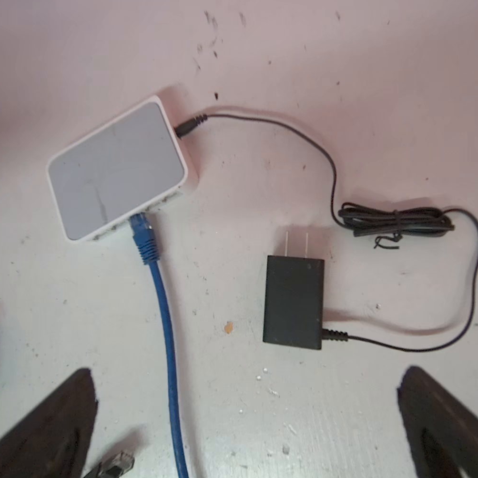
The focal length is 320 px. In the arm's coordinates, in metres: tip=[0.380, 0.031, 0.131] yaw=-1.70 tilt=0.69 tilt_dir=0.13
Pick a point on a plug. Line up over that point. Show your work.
Plug: at (294, 286)
Spot straight below the gripper: (275, 327)
Gap right in the picture: about 0.012 m
Gap up in the picture: about 0.022 m
Picture right, in the arm's axes = (cos(yaw), sin(yaw)) = (cos(-1.70), sin(-1.70)) = (-0.129, -0.992)
Picture up, in the arm's axes = (-sin(yaw), cos(yaw)) = (0.992, -0.129)
Move = gap right * picture right + gap up * picture up = 0.012 * (-0.129, -0.992) + 0.022 * (0.992, -0.129) = (0.020, -0.015) m
New position = tip + move = (0.380, 0.031) + (0.020, -0.015) = (0.400, 0.016) m
Length of the move = sqrt(0.020^2 + (-0.015)^2) = 0.025 m
Lined up before moving (within 0.02 m)? 0.025 >= 0.02, so no
